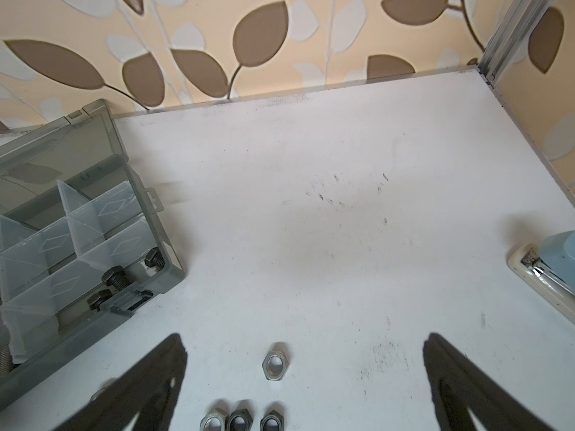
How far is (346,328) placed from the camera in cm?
26.7

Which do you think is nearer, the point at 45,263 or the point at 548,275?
the point at 548,275

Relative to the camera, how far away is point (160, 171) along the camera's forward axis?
1.319ft

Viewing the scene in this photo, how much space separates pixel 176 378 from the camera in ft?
0.315

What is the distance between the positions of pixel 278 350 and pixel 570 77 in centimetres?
56.0

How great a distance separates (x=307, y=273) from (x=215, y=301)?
0.116 meters

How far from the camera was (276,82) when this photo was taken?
18.50 inches

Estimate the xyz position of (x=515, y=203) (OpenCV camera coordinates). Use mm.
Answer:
(308, -14, 306)

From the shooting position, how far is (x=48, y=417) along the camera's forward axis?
0.878ft

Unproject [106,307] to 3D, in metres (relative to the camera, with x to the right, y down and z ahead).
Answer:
(-0.186, 0.088, 0.263)

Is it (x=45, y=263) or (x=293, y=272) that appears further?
(x=45, y=263)

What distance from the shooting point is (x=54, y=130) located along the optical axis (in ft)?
1.520

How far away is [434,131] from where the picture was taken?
1.235ft

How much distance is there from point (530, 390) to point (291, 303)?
0.246 m

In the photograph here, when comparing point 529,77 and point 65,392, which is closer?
point 65,392

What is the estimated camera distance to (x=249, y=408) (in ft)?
0.810

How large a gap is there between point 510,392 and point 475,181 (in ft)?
0.778

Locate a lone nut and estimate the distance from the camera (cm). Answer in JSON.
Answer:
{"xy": [275, 368], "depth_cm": 25.8}
